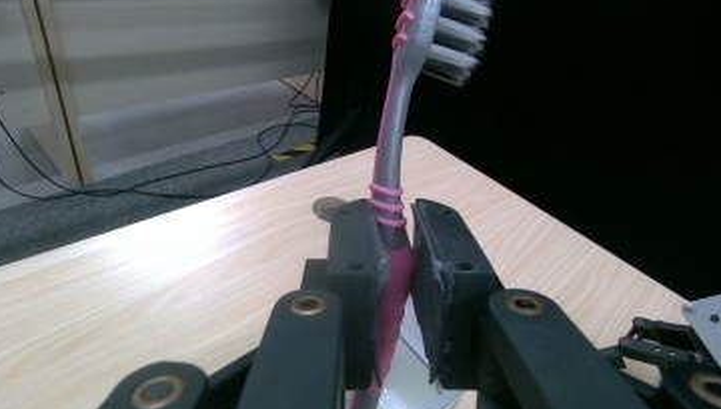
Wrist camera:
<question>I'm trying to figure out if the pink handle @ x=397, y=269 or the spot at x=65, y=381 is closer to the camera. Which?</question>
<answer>pink handle @ x=397, y=269</answer>
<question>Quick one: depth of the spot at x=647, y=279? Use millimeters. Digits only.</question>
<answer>510</answer>
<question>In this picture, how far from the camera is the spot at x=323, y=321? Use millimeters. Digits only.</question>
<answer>66</answer>
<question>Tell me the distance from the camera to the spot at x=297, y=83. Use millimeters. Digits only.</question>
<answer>2292</answer>
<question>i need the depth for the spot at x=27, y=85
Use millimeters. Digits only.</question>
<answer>1186</answer>
